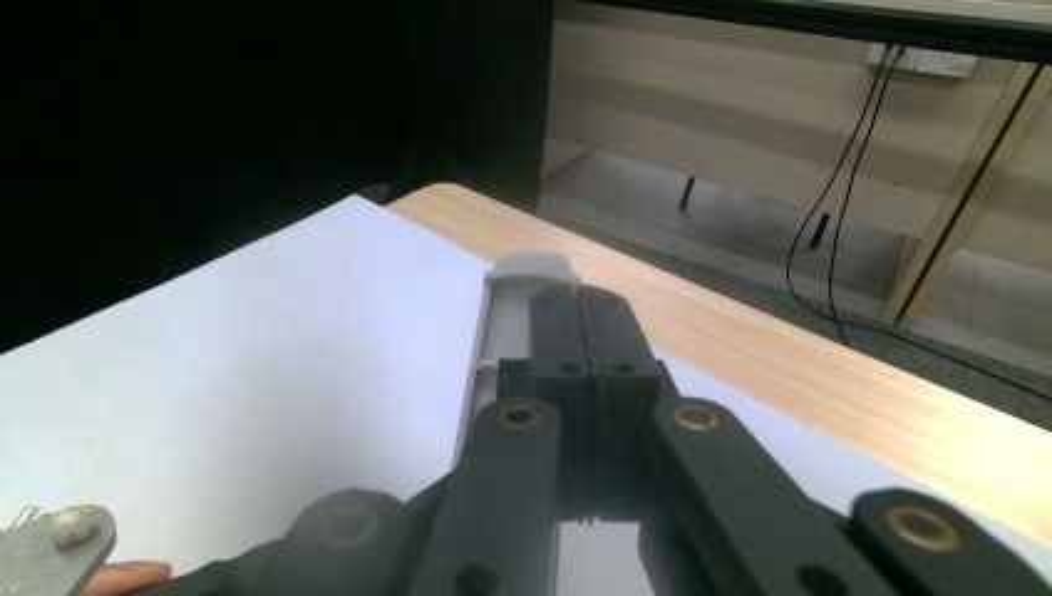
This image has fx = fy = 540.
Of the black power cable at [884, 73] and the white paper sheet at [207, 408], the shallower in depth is the white paper sheet.
